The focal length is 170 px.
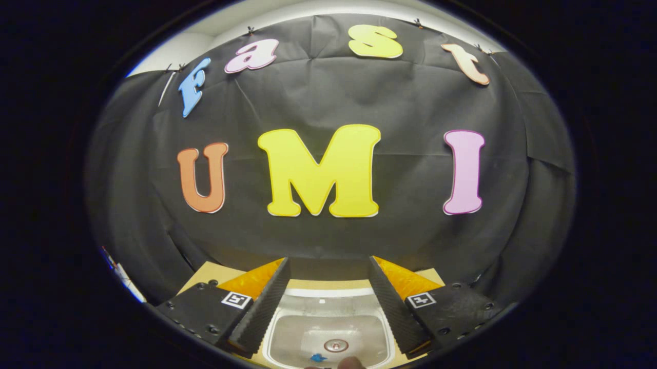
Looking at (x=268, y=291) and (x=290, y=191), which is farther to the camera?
(x=290, y=191)

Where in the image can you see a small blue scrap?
(318, 357)

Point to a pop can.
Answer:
(336, 345)

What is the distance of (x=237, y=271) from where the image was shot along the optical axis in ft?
1.919

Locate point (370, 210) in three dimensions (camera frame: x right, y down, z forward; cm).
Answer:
(12.1, 6.8, 46.0)

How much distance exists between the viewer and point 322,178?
452 millimetres

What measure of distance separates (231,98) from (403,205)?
69.4cm

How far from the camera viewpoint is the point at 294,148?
441 millimetres

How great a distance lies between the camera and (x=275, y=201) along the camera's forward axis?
483 millimetres

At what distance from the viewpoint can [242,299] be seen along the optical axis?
0.198 feet

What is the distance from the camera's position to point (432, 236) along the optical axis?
0.459 m

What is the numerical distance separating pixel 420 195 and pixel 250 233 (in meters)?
0.578

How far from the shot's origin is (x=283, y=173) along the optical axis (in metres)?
0.461

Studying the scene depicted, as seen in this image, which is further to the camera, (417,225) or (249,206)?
(249,206)

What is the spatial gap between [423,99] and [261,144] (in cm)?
52.6

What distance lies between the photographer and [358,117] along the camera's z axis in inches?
16.14

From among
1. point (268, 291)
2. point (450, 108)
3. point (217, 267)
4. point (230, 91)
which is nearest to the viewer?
point (268, 291)

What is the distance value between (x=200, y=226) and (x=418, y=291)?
2.511 feet

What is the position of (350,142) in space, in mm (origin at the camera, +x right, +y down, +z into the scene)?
(58, -149, 424)
